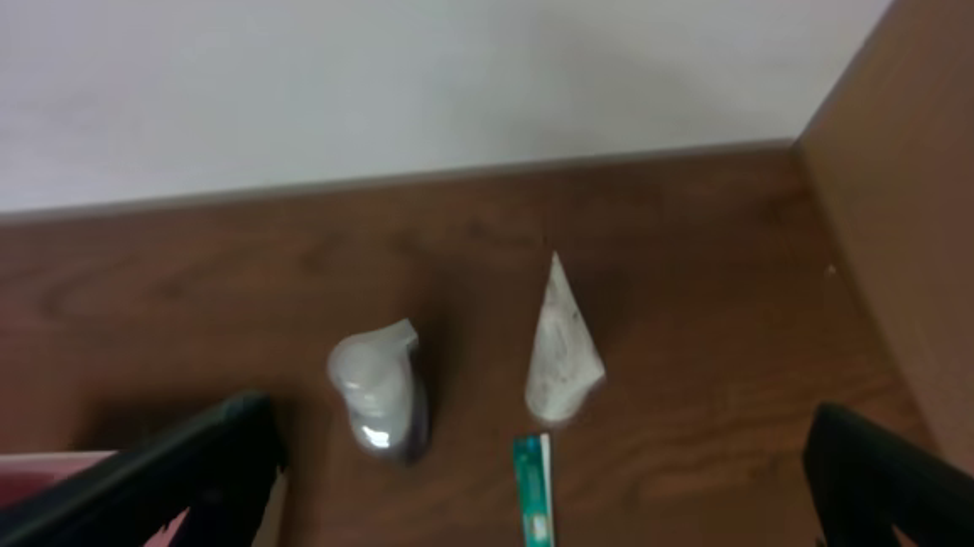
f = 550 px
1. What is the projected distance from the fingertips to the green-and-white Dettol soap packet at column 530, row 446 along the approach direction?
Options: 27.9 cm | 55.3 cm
27.9 cm
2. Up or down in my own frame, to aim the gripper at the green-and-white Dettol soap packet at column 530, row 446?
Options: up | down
down
